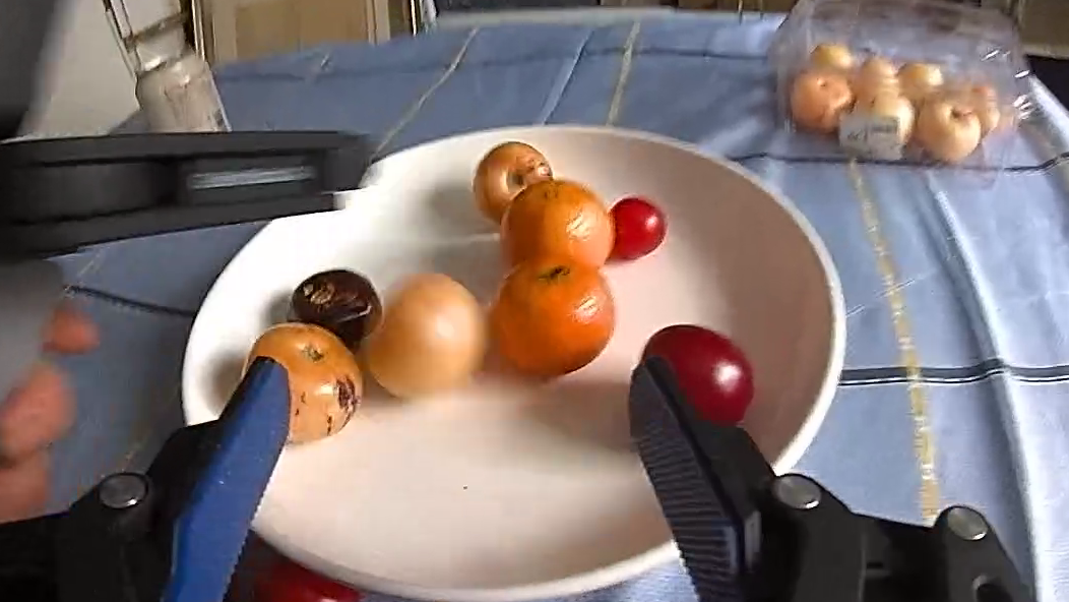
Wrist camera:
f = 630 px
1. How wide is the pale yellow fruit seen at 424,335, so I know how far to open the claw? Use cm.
Looks like 4.1 cm.
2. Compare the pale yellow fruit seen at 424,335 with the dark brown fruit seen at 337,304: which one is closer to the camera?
The pale yellow fruit.
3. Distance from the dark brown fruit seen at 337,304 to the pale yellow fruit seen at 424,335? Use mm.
roughly 54 mm
